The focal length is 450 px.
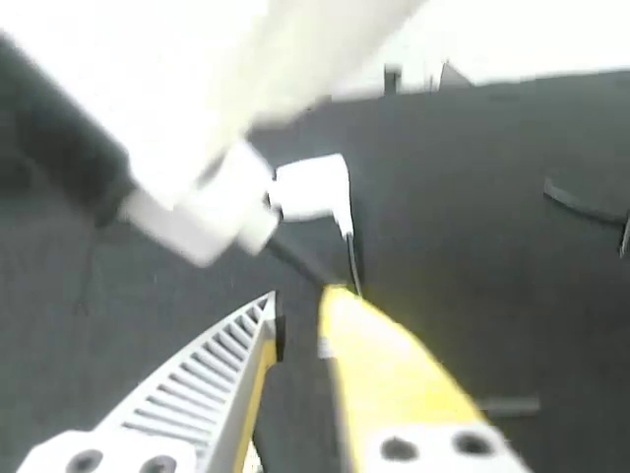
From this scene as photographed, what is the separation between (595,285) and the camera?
0.901ft

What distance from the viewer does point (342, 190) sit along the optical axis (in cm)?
32.6

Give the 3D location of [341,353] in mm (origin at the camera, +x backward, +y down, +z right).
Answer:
(-106, 29, 9)

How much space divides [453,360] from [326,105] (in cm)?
31.8

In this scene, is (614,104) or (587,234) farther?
(614,104)

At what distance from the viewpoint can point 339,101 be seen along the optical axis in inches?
19.07

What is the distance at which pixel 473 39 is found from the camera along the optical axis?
114.5 centimetres

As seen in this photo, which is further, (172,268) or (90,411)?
(172,268)

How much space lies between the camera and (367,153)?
401mm

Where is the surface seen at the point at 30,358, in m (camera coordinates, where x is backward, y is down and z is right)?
(-0.254, 0.072, -0.155)

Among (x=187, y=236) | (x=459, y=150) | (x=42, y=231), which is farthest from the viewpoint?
(x=459, y=150)

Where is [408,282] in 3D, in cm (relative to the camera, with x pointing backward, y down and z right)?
(-28.1, 3.3, 6.5)

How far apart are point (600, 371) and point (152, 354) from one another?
238mm

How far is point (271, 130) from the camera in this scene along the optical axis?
442mm

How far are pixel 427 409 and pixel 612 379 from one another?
200mm

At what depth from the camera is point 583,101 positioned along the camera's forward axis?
0.458 metres

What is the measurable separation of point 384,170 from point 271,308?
285 mm

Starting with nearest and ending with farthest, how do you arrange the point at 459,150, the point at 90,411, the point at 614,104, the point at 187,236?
the point at 187,236 → the point at 90,411 → the point at 459,150 → the point at 614,104

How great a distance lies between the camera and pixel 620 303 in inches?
10.35

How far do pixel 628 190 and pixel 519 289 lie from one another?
153 millimetres

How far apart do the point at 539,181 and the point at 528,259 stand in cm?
9.5

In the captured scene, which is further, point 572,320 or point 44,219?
point 44,219

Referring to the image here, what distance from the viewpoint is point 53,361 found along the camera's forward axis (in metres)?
0.251
